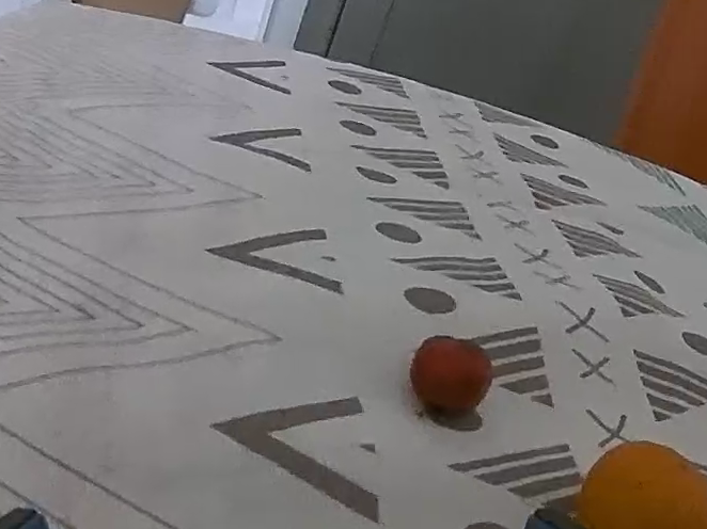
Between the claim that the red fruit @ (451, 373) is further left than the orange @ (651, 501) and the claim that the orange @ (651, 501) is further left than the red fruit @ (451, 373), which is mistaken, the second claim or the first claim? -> The second claim
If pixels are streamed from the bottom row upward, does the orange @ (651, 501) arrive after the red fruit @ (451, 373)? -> No
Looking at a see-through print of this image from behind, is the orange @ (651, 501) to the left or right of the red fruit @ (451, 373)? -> Left
